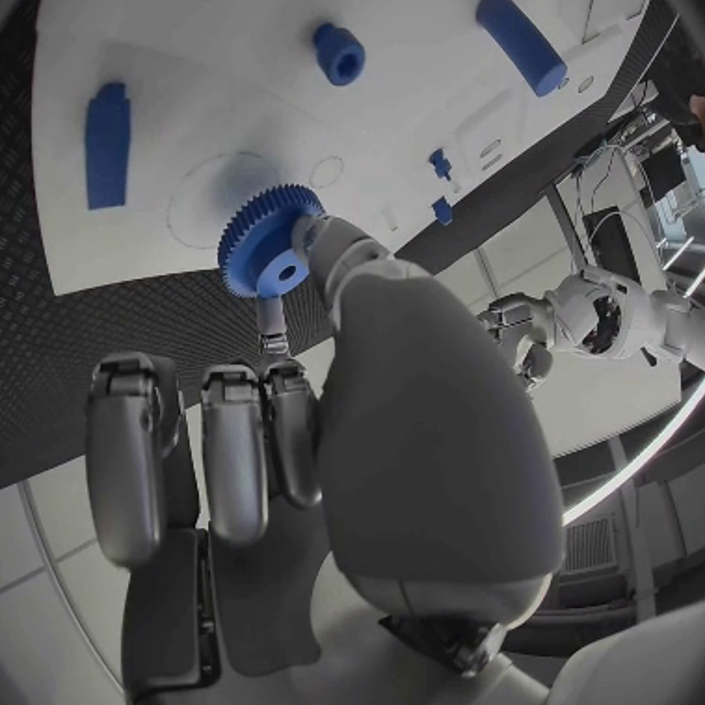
the point at (421, 240) depth estimate ... 43 cm
the point at (211, 86) depth estimate ... 6 cm
the point at (532, 265) depth estimate ... 119 cm
the point at (475, 166) depth estimate ... 22 cm
the point at (423, 172) depth estimate ... 20 cm
the point at (412, 125) depth estimate ... 13 cm
